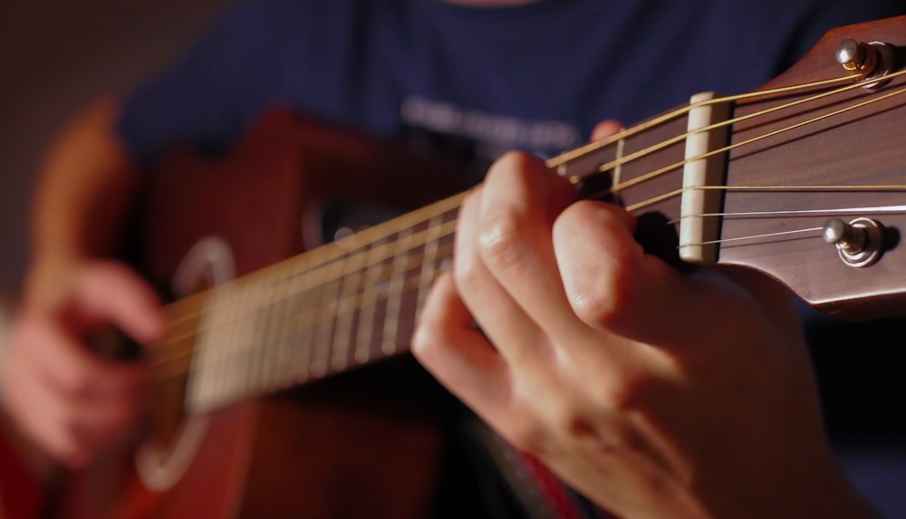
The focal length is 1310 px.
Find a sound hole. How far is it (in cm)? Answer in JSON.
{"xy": [171, 389], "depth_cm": 64.0}
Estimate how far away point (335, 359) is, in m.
0.514
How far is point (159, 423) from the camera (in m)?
0.648
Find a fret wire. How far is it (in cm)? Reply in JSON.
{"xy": [346, 311], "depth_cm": 51.4}
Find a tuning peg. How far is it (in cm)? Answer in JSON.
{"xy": [866, 59], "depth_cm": 35.4}
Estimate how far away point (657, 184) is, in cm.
39.8
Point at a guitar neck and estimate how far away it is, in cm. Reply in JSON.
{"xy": [321, 309], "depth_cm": 53.0}
